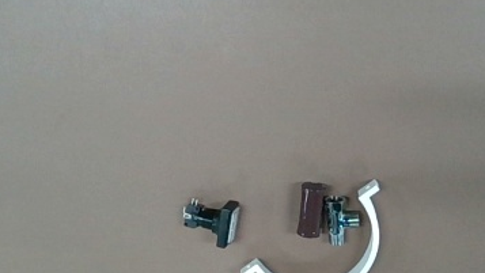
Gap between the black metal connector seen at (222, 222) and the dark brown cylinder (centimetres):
7.1 cm
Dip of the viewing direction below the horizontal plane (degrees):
77°
